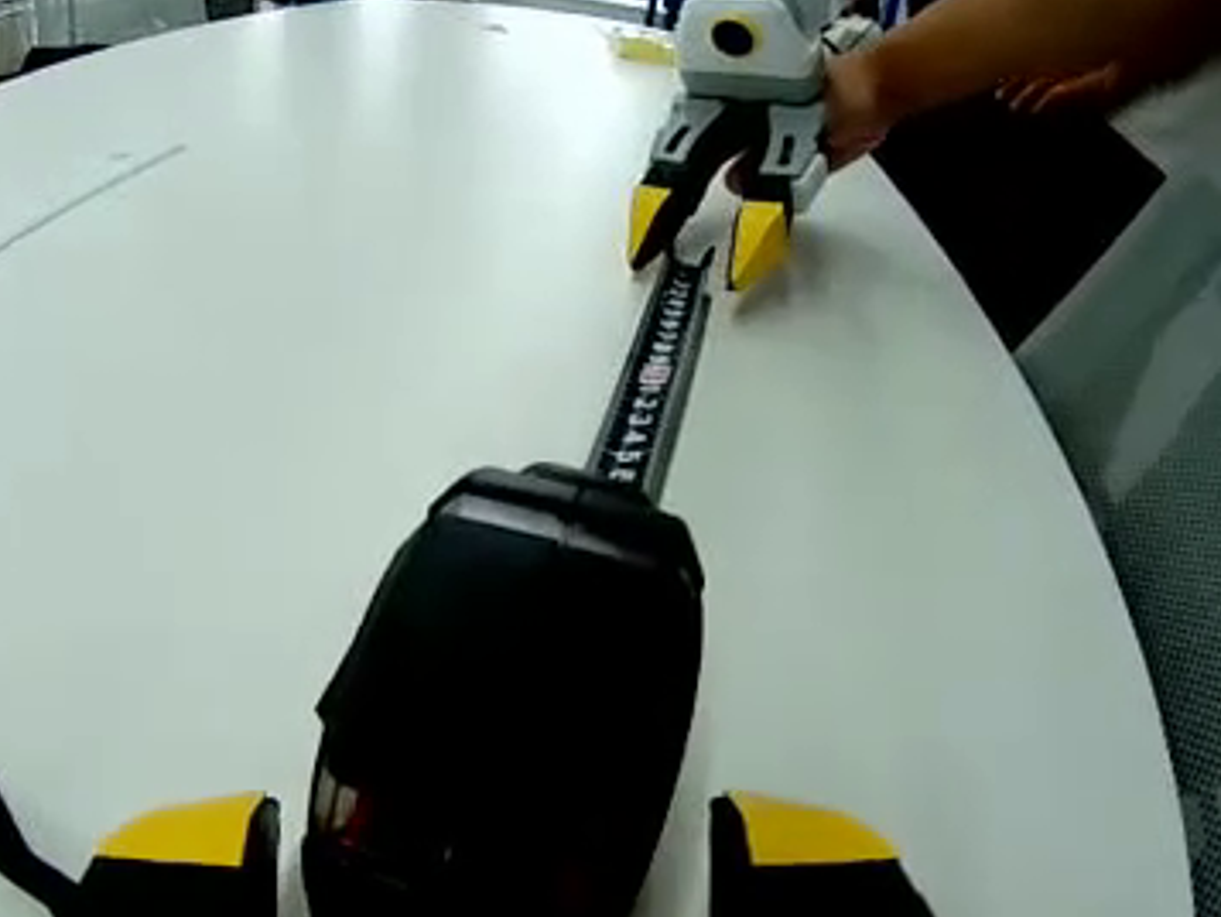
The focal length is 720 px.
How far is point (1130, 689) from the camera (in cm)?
17.8
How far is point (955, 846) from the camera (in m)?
0.14
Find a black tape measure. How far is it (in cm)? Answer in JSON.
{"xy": [507, 703], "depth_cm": 7.6}
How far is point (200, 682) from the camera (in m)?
0.15
